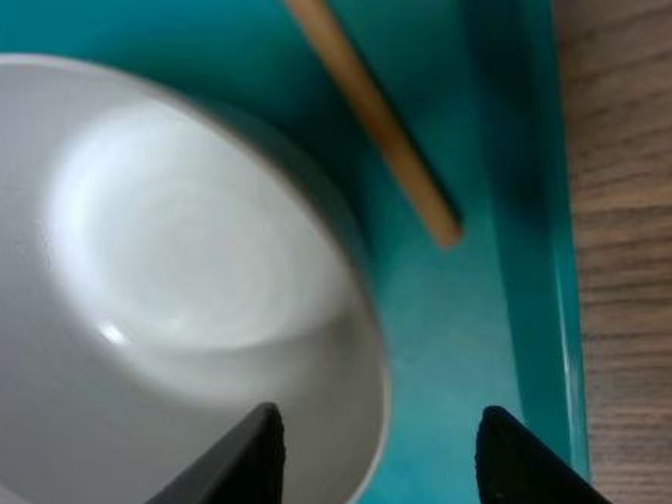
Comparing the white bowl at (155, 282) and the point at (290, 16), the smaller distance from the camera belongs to the point at (290, 16).
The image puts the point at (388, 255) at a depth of 13.3 cm.
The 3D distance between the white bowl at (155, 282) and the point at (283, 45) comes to 7.7 cm.
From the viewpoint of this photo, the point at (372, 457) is 10.3 cm away.
